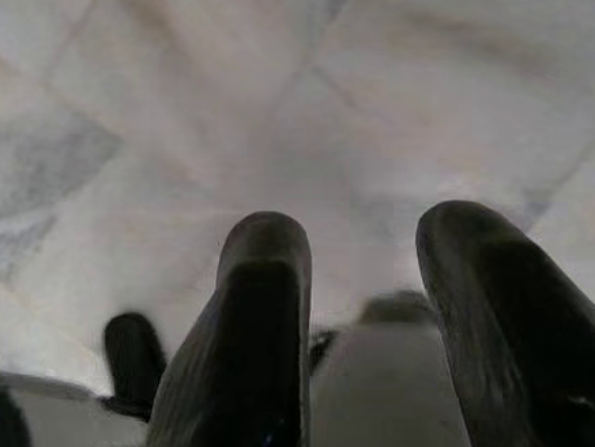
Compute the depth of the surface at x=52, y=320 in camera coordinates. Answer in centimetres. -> Approx. 68.8cm.
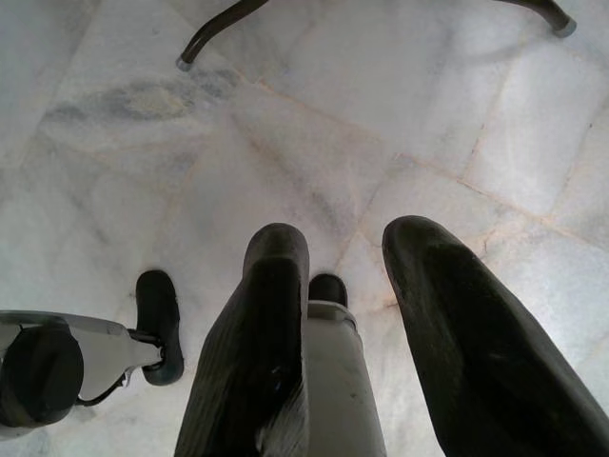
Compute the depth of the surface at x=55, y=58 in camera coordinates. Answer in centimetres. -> Approx. 72.0cm.
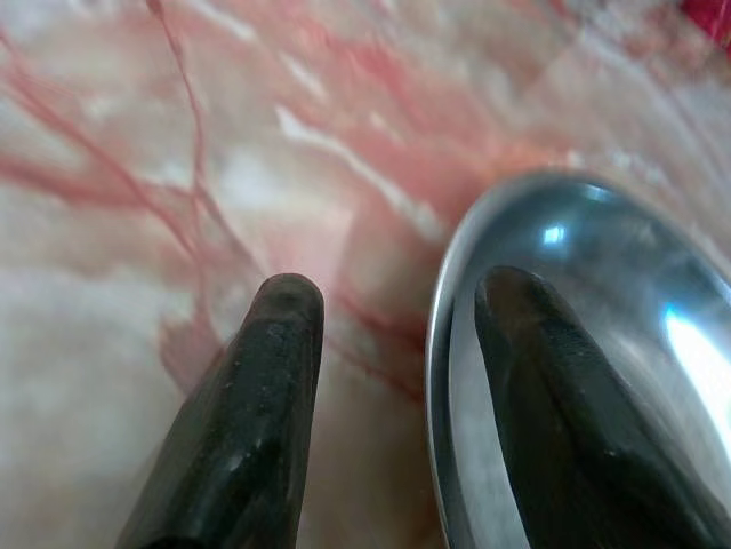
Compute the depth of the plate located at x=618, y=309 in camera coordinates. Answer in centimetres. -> Approx. 19.5cm.
